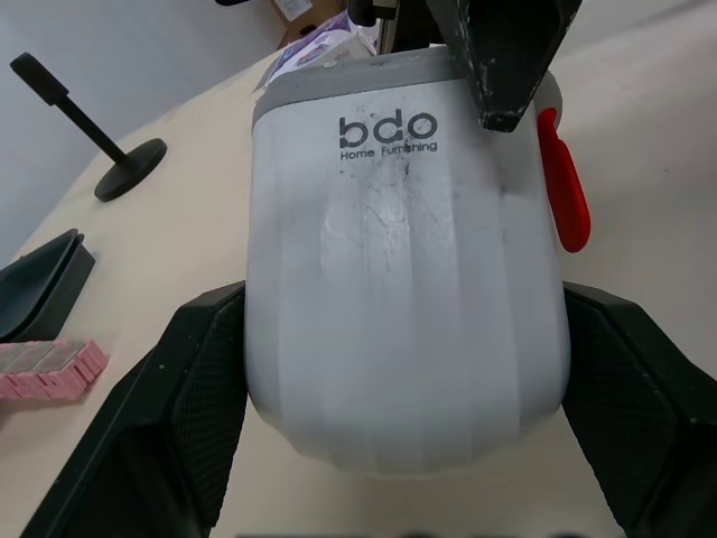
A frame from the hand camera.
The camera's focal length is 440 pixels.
- breadth of the soap case at (403, 281) (centimeters): 5.7
- the soap case at (403, 281) distance to camera (centimeters): 7.4
